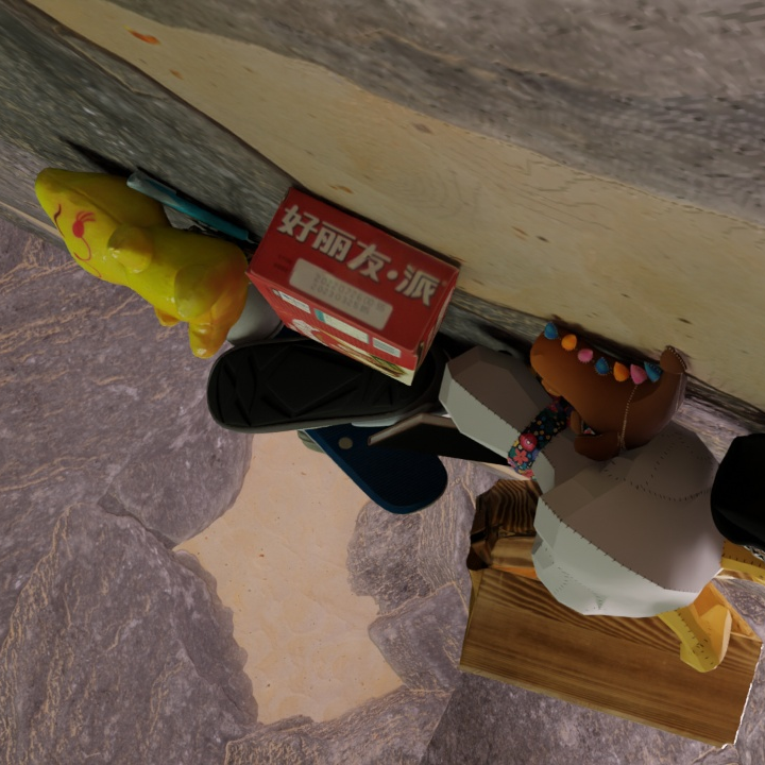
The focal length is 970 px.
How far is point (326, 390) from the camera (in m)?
0.905
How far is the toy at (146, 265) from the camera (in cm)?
81.9
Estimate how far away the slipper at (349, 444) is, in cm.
101.9
